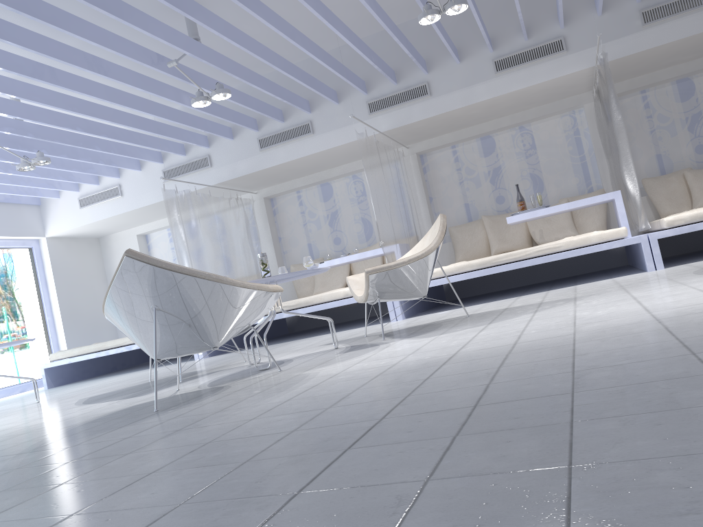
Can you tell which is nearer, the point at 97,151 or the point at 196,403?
the point at 196,403

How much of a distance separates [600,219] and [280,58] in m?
3.86

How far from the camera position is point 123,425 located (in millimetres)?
2534

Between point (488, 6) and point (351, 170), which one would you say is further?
point (351, 170)

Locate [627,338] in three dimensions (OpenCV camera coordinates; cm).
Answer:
(89, 24, 198)

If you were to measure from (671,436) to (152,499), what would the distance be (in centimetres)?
99

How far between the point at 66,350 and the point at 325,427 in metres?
6.37

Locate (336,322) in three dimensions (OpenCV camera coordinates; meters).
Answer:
(-0.19, 0.77, 8.02)

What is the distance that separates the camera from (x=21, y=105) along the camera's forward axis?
5367 millimetres

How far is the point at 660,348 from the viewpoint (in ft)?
5.54

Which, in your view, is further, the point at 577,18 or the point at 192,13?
the point at 577,18

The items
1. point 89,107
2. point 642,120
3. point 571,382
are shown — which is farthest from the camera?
point 642,120

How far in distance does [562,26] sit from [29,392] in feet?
24.0

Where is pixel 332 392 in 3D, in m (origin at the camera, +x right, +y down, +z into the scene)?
(-0.07, 0.46, 2.18)

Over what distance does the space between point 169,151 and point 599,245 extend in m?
4.93

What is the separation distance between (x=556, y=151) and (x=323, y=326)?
11.8ft

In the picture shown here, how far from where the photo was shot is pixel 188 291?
2.89 m

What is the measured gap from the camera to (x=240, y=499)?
113 cm

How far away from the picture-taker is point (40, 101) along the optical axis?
16.8 feet

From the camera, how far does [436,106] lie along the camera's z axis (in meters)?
6.47

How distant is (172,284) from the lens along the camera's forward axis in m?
2.86

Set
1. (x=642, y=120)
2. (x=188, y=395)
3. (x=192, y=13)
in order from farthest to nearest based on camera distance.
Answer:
(x=642, y=120)
(x=192, y=13)
(x=188, y=395)

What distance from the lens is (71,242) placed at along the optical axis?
883 centimetres
